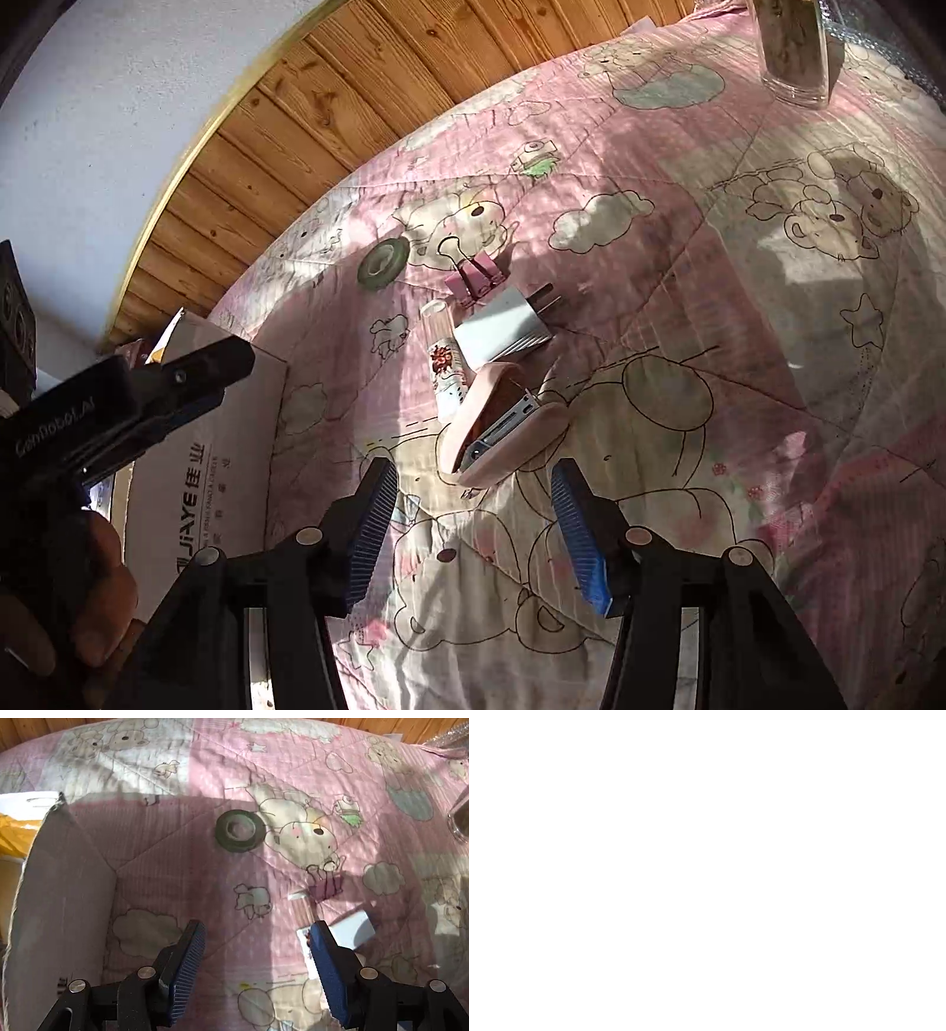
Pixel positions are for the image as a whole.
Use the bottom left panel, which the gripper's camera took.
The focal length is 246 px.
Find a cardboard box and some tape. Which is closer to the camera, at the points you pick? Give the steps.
Cardboard box: pixel (60, 901), depth: about 11.1 cm
Tape: pixel (240, 830), depth: about 25.7 cm
Comparison: 11.1 < 25.7
Answer: cardboard box
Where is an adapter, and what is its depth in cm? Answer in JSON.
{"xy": [354, 934], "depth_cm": 20.6}
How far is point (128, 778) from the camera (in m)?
0.27
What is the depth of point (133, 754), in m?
0.29
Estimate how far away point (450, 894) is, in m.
0.27
